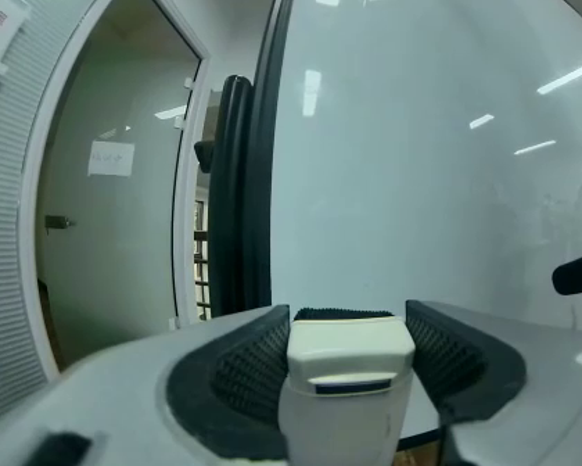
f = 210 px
**Measured from the camera, is point (268, 131) farther than point (428, 319)? Return a boolean.**
true

**From the viewpoint of this shot, is point (201, 340) under 9 centimetres away? Return a boolean.**
true

**If I'm looking through this camera, how far away is point (351, 118)? A rough figure will do. Spell it out.**
thirteen centimetres

**How much distance lies between point (275, 133) and point (513, 305), point to point? A rough figure will do. Spell it out.**
twenty-six centimetres

